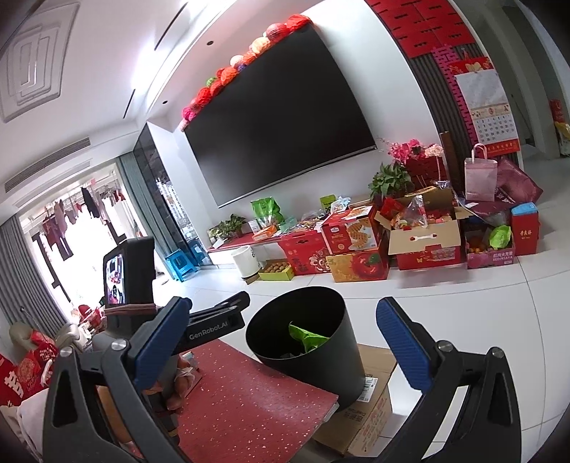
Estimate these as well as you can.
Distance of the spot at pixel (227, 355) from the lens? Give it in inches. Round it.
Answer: about 17 inches
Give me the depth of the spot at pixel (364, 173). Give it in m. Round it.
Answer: about 1.55 meters
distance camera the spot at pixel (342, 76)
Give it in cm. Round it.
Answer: about 118 centimeters
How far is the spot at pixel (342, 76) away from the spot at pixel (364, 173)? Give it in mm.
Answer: about 735 millimeters
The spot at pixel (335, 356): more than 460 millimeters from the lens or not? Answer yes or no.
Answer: no
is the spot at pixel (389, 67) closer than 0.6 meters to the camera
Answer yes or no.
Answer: no
